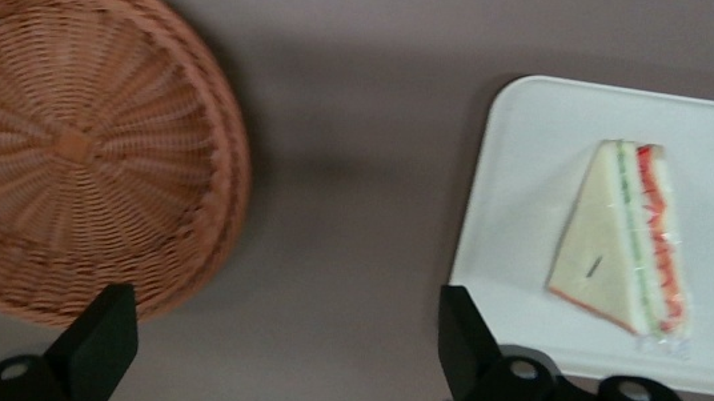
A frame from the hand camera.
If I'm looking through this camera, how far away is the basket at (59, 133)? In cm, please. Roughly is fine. About 42 cm.
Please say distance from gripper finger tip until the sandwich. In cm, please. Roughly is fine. About 31 cm.
